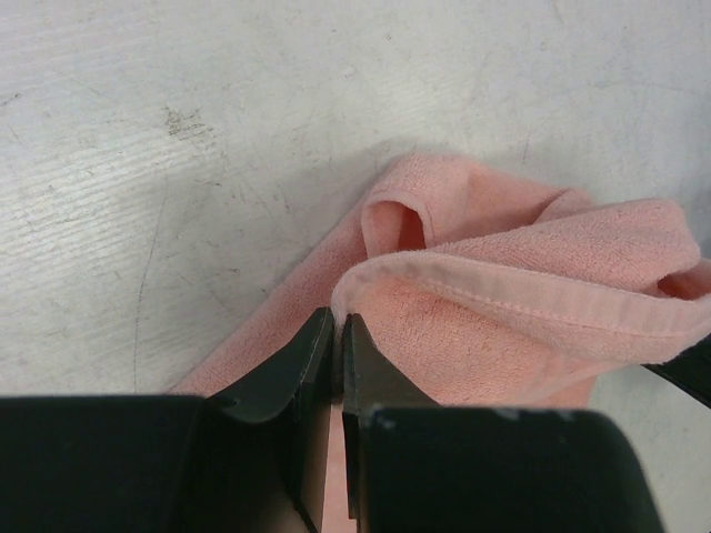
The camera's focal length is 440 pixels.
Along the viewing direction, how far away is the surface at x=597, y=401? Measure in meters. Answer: 0.309 metres.
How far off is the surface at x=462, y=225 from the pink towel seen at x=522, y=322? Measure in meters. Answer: Looks like 0.079 metres.
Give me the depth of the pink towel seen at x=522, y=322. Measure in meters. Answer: Around 0.165 metres.
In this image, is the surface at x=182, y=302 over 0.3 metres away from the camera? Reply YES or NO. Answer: NO
